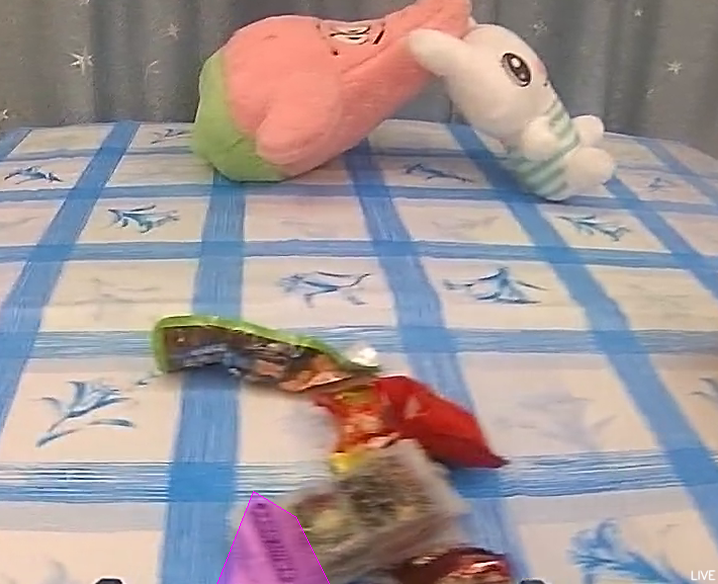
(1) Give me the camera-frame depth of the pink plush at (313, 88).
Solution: approx. 54.7 cm
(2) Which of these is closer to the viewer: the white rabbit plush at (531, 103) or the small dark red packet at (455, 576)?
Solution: the small dark red packet
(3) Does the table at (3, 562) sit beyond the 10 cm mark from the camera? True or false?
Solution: true
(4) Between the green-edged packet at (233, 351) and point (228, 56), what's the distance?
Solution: approx. 31.4 cm
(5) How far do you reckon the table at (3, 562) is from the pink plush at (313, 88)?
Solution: approx. 40.0 cm
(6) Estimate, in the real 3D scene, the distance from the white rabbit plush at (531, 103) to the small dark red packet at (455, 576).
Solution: approx. 41.3 cm
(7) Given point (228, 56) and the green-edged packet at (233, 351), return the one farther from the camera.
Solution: point (228, 56)
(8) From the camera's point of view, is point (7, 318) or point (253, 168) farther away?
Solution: point (253, 168)
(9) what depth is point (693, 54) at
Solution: approx. 86.1 cm
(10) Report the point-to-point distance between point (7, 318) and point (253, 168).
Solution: approx. 23.5 cm
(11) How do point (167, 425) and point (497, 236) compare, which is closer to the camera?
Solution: point (167, 425)
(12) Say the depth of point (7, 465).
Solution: approx. 30.4 cm
